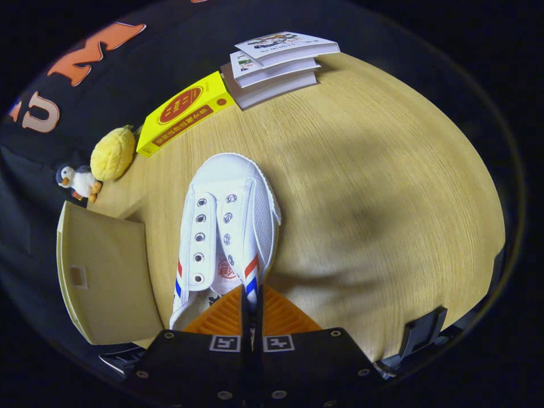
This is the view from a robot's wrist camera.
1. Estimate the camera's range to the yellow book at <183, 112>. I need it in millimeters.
324 mm.
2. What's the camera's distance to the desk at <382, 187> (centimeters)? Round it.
19 cm.
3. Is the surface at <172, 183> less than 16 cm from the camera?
No.
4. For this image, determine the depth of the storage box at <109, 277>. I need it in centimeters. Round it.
18 cm.
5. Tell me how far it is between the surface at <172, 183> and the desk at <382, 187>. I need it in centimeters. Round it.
34 cm.
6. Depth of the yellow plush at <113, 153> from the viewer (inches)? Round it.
13 in.
